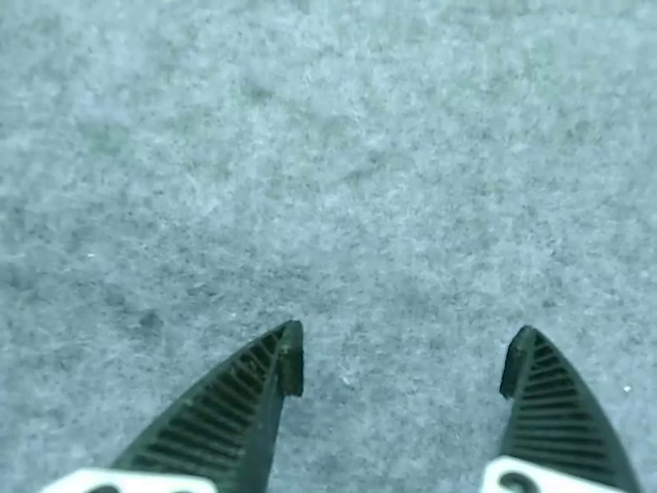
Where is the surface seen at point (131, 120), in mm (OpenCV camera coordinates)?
(-60, -37, 135)

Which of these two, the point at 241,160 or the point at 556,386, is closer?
the point at 556,386

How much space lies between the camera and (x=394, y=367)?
135 millimetres

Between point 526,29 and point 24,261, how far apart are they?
0.165m

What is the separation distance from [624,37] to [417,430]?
0.140m

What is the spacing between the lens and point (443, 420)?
0.135 metres

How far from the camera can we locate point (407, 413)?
0.134m

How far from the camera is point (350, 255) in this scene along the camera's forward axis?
0.136 m

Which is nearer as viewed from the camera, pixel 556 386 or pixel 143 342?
pixel 556 386

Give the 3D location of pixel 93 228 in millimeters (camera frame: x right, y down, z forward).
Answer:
(-70, -5, 132)

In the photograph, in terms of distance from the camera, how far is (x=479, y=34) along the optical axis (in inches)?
5.72

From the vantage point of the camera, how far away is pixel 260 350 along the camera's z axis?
11.0 centimetres

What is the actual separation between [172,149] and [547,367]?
11.4cm

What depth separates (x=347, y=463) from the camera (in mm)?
132

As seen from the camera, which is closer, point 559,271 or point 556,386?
point 556,386

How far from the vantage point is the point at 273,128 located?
13.8 centimetres

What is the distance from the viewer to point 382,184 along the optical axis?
0.455 ft

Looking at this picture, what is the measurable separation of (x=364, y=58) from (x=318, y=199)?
4.6cm

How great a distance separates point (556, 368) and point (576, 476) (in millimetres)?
29

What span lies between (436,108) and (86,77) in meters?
0.104

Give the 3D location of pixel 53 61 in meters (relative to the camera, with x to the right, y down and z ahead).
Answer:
(-0.083, -0.054, 0.135)
